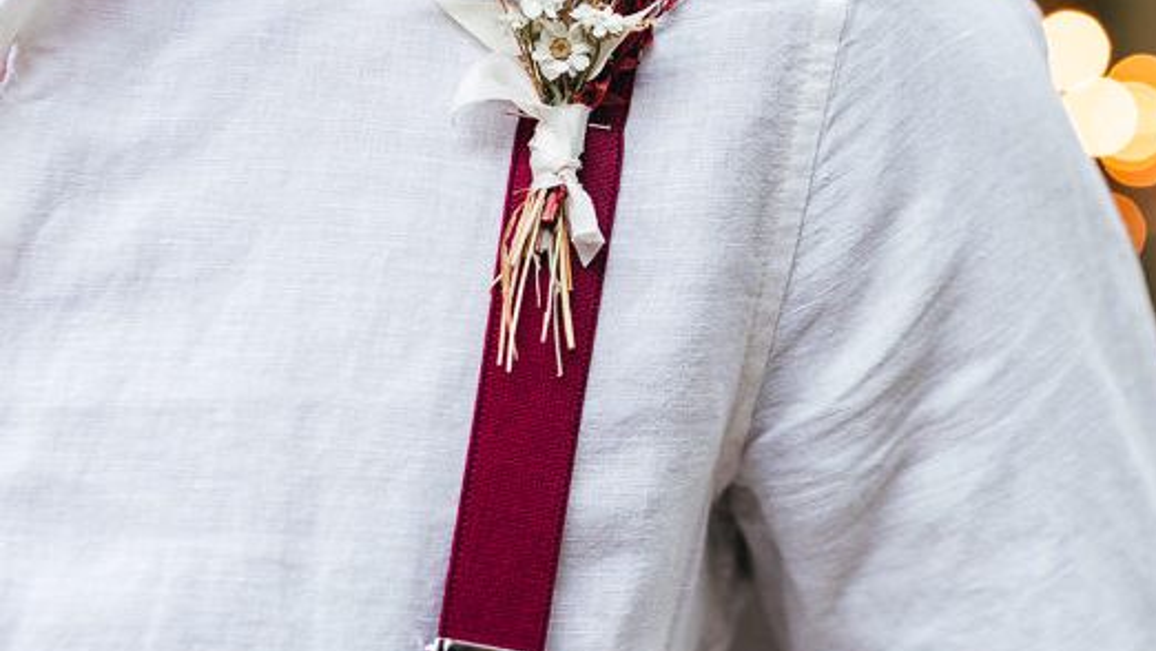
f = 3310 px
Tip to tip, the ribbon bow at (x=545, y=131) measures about eight centimetres.
